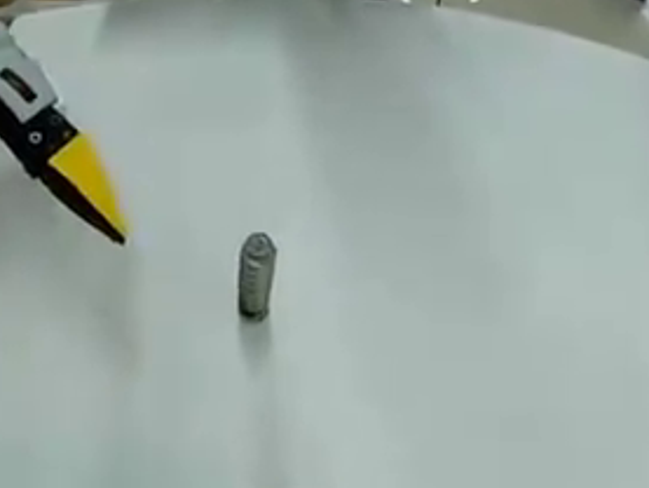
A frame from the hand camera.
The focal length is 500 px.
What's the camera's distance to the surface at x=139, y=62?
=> Approx. 380 millimeters
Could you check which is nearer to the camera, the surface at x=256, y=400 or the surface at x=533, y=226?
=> The surface at x=256, y=400
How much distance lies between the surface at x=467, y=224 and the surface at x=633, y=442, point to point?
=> Approx. 178 millimeters
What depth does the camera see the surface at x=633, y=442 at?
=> Approx. 242 millimeters
